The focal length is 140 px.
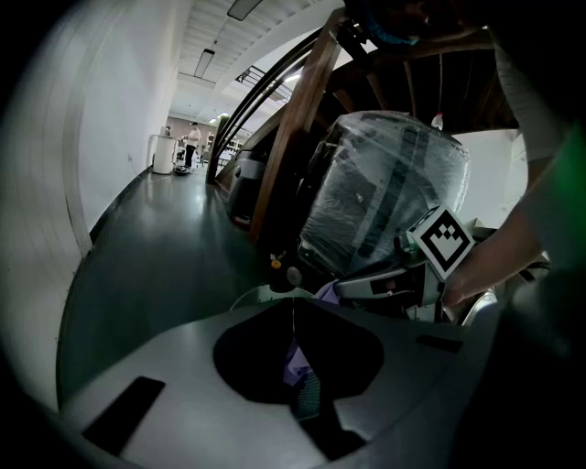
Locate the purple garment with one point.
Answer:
(293, 367)

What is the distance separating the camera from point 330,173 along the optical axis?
61.8 centimetres

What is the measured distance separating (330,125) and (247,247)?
1406 mm

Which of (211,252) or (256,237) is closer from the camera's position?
(211,252)

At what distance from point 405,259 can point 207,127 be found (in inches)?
316.96

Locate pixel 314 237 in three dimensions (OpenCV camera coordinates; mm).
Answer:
(116, 21, 702)

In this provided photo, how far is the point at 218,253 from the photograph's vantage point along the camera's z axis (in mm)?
879

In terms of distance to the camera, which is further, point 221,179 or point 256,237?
point 221,179

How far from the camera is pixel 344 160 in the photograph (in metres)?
0.566

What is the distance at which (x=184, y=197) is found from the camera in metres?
1.474

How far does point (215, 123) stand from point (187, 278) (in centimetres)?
726.9

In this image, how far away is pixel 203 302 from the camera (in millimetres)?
543

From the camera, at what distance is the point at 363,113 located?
1.594 feet

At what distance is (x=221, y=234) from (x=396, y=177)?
121.7 centimetres

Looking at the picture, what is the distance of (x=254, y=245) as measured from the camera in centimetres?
111.6

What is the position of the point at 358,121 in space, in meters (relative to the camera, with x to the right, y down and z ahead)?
(0.305, -0.516, 0.497)

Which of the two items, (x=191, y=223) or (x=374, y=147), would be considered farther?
(x=191, y=223)

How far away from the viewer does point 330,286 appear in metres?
0.208
